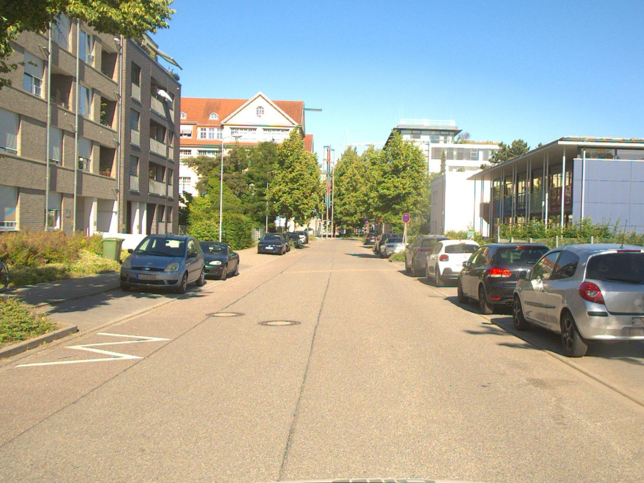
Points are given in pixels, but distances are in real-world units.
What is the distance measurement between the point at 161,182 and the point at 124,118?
1046 centimetres

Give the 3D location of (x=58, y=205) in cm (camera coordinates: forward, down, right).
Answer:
(3363, -176, -1339)

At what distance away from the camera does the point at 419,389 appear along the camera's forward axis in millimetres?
6808

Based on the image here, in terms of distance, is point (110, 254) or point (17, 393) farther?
point (110, 254)

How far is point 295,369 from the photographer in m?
7.77

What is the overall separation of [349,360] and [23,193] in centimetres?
2561

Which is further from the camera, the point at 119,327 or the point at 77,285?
the point at 77,285

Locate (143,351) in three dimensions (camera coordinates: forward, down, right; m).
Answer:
(8.99, 1.42, -2.42)

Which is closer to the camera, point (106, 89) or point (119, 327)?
point (119, 327)

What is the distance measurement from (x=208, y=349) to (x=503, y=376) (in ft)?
13.3

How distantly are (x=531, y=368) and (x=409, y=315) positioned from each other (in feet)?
17.4

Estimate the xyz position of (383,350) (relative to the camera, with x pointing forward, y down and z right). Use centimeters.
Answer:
(905, 145, 86)

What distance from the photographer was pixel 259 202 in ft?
227

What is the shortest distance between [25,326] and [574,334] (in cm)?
755

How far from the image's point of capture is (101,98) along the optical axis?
4150cm

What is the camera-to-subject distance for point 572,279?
8783 millimetres

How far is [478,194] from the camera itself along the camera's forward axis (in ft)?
244

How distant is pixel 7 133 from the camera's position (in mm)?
28451

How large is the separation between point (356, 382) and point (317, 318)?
5.41 metres

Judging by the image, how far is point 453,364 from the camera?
8150 millimetres

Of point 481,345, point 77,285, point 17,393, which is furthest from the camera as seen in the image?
point 77,285

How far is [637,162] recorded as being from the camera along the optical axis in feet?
125

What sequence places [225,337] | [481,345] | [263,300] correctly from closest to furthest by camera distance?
[481,345] → [225,337] → [263,300]
